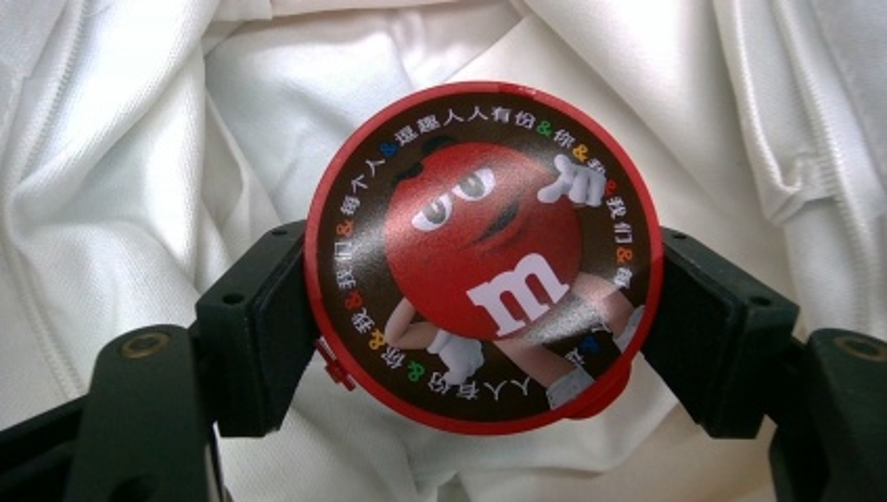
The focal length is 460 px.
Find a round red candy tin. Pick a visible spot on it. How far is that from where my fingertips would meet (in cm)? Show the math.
Where the fingertips would meet: pixel (484, 259), depth: about 11.2 cm
Round red candy tin: pixel (484, 245), depth: about 8.6 cm
Forward = object depth - fingertip depth = 8.6 - 11.2 = -2.6 cm
Right of the fingertips: about -0.2 cm
Down from the fingertips: about -0.3 cm
Straight-line distance = sqrt(forward^2 + right^2 + down^2) = sqrt((-2.6)^2 + (-0.2)^2 + (-0.3)^2) = 2.6 cm
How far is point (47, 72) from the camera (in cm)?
11.7
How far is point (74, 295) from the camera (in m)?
0.116
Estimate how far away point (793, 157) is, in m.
0.117
